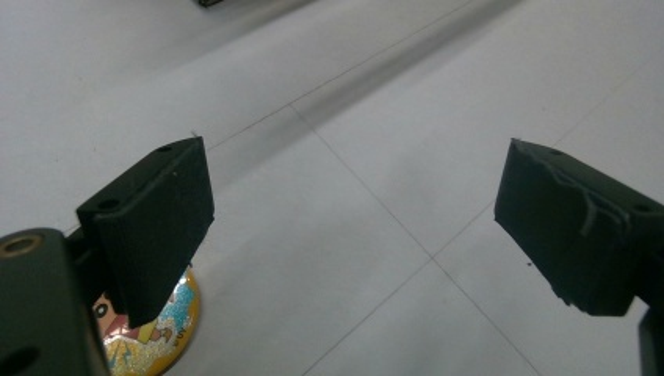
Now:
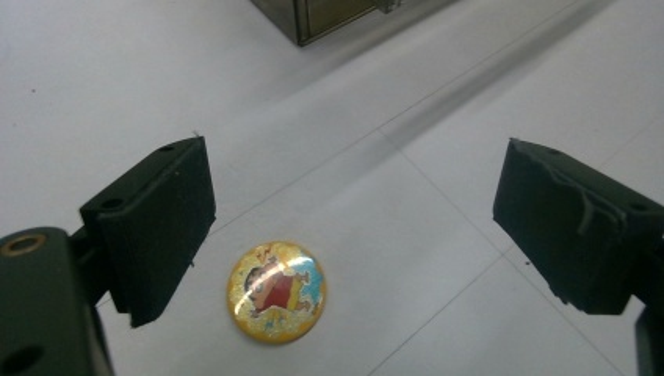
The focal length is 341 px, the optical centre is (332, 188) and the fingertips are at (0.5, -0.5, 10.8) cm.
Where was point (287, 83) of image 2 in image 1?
[188, 48]
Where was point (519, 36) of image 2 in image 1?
[462, 4]
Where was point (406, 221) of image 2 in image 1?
[316, 218]
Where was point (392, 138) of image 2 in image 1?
[305, 116]
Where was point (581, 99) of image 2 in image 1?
[529, 74]
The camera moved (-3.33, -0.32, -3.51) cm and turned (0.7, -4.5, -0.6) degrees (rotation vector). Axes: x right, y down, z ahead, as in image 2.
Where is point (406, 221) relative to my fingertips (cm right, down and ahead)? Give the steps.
Match in image 1: (316, 218)
Lens distortion: small
With the camera's turn undone = (316, 218) rotated by (-0.7, 4.5, 0.6) degrees = (342, 222)
Disparity in x = 342 − 406 = -64 px
Pixels from centre = 342 − 332 = 10 px
Depth = (focal length × move right − pixels from centre × move ahead) / disparity = (341 × (-3.33) − 10 × (-3.51)) / (-64) = (-1135.53 − (-35.1)) / (-64) = -1100.43 / (-64) = 17.2 cm
Right of the camera = (x − centre x) × depth / focal length = (406 − 332) × 17.2 / 341 = 3.7 cm
Down from the camera = (y − centre y) × depth / focal length = (221 − 188) × 17.2 / 341 = 1.7 cm
Offset = (right, down, depth) − fingertips = (3.7, 1.7, 17.2) − (0.5, -0.5, 10.8) = (3.2, 2.2, 6.4) cm
Would closing now pinch that exact spot? no
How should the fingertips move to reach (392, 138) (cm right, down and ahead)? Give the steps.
Match in image 1: (305, 116)
Lens distortion: small
With the camera's turn undone = (305, 116) rotated by (-0.7, 4.5, 0.6) degrees = (333, 120)
Disparity in x = 333 − 392 = -59 px
Pixels from centre = 333 − 332 = 1 px
Depth = (focal length × move right − pixels from centre × move ahead) / disparity = (341 × (-3.33) − 1 × (-3.51)) / (-59) = (-1135.53 − (-3.51)) / (-59) = -1132.02 / (-59) = 19.2 cm
Right of the camera = (x − centre x) × depth / focal length = (392 − 332) × 19.2 / 341 = 3.4 cm
Down from the camera = (y − centre y) × depth / focal length = (138 − 188) × 19.2 / 341 = -2.8 cm
Offset = (right, down, depth) − fingertips = (3.4, -2.8, 19.2) − (0.5, -0.5, 10.8) = (2.9, -2.3, 8.4) cm
Would closing now pinch that exact spot? no
